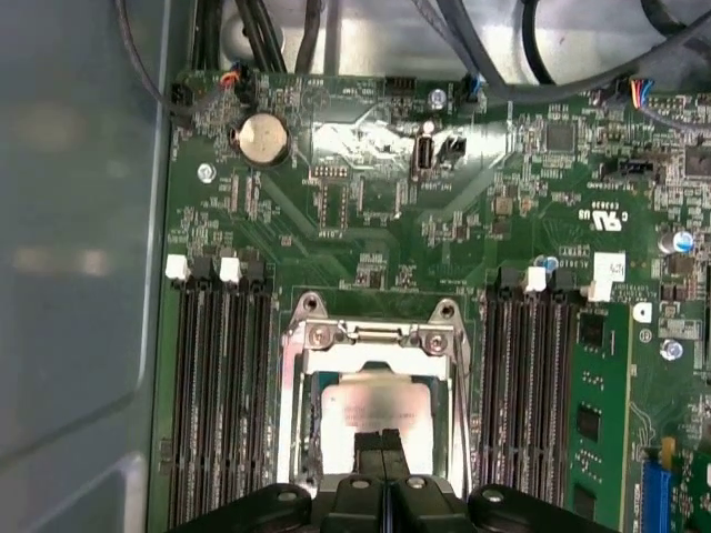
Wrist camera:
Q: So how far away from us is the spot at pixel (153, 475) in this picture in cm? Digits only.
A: 18
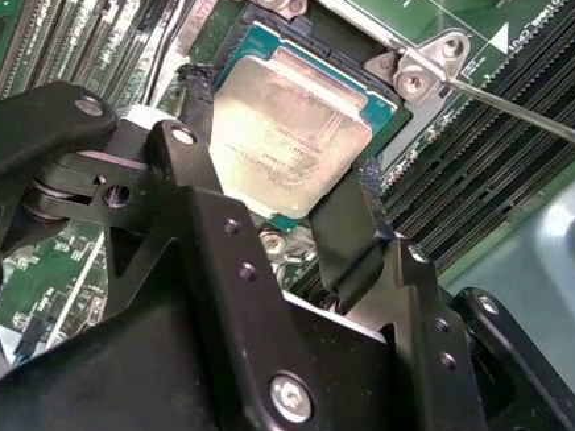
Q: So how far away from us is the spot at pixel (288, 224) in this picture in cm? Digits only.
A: 17
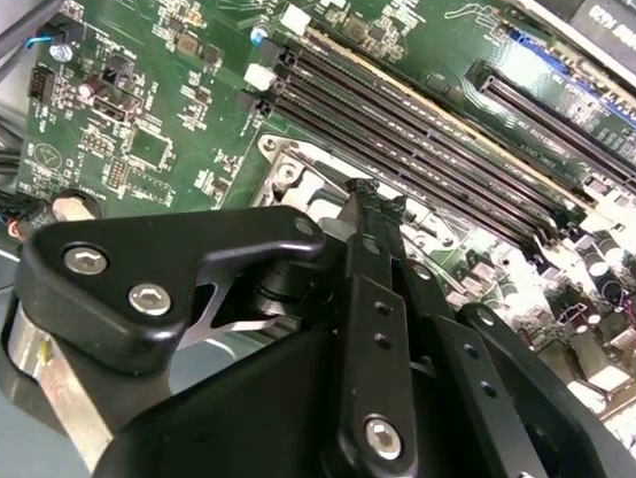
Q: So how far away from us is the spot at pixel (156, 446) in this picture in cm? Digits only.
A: 6
